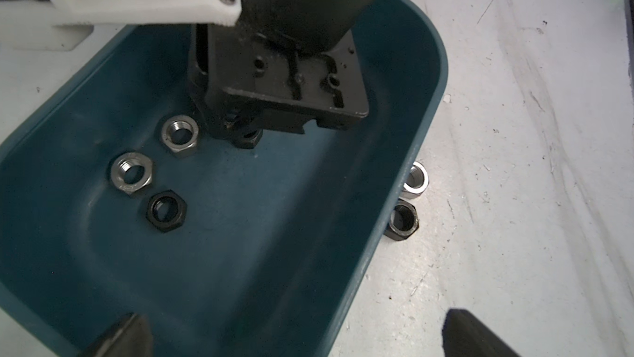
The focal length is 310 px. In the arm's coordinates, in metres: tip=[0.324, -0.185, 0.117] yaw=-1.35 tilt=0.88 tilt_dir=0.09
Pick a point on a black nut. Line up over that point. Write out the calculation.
Black nut: at (167, 207)
Where the gripper would land: (256, 303)
Error right in the picture ≈ -0.057 m
Error up in the picture ≈ 0.051 m
Picture right, in the arm's axes = (cos(yaw), sin(yaw)) = (cos(-1.35), sin(-1.35)) = (0.219, -0.976)
Picture up, in the arm's axes = (-sin(yaw), cos(yaw)) = (0.976, 0.219)
Move = error right × picture right + error up × picture up = -0.057 × (0.219, -0.976) + 0.051 × (0.976, 0.219) = (0.037, 0.067) m
New position = tip + move = (0.324, -0.185) + (0.037, 0.067) = (0.361, -0.118) m
Distance to move = √(0.037² + 0.067²) = 0.077 m
Lined up before moving (within 0.02 m)? 0.077 ≥ 0.02, so no
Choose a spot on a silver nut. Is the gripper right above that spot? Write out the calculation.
Silver nut: at (123, 170)
Where the gripper would land: (256, 303)
Error right in the picture ≈ -0.085 m
Error up in the picture ≈ 0.070 m
Picture right, in the arm's axes = (cos(yaw), sin(yaw)) = (cos(-1.35), sin(-1.35)) = (0.219, -0.976)
Picture up, in the arm's axes = (-sin(yaw), cos(yaw)) = (0.976, 0.219)
Move = error right × picture right + error up × picture up = -0.085 × (0.219, -0.976) + 0.070 × (0.976, 0.219) = (0.050, 0.098) m
New position = tip + move = (0.324, -0.185) + (0.050, 0.098) = (0.374, -0.087) m
Distance to move = √(0.050² + 0.098²) = 0.110 m
Lined up (within 0.02 m)? 0.110 ≥ 0.02, so no
